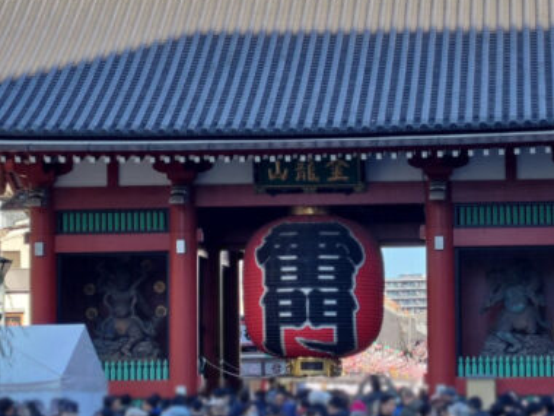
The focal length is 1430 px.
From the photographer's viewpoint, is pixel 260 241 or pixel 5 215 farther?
pixel 5 215

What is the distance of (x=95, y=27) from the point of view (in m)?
30.4

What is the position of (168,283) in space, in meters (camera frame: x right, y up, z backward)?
(-2.07, -1.45, -27.38)

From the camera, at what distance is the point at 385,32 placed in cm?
2930

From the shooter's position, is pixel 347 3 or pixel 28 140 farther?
pixel 347 3

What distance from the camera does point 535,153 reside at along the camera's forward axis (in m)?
26.2

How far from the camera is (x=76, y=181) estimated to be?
91.3 feet

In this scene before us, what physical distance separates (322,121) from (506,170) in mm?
3538

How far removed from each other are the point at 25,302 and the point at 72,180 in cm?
3154

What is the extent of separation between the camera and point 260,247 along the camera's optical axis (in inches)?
1030

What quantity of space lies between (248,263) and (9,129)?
4906 millimetres

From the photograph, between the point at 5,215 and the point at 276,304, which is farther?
the point at 5,215

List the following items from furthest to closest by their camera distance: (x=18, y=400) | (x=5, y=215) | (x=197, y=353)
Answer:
(x=5, y=215) > (x=197, y=353) > (x=18, y=400)

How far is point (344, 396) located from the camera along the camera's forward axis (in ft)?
66.3

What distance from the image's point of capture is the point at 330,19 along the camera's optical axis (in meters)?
29.9

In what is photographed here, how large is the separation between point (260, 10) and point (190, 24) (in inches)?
59.3

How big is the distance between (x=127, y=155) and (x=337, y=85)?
438 cm

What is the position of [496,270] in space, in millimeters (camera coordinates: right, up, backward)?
(4166, -1188, -27057)

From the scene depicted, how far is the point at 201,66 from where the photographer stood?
2877 cm

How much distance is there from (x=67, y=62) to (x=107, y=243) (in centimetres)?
412

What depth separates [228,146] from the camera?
2528 centimetres

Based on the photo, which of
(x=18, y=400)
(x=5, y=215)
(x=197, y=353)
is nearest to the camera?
(x=18, y=400)

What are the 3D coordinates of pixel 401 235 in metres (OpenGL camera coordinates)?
(2.56, -0.57, -29.34)
